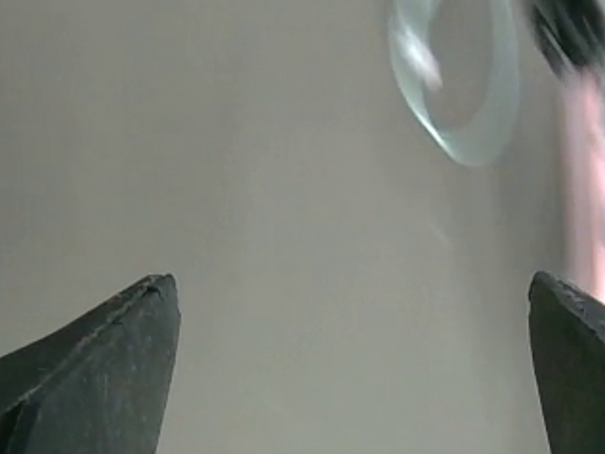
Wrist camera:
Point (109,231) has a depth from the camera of 24.7 cm.
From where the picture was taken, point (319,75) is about 33.1 cm away.
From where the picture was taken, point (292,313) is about 32.5 cm away.
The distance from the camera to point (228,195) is 28.9 cm.
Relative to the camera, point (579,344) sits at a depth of 11.4 cm.
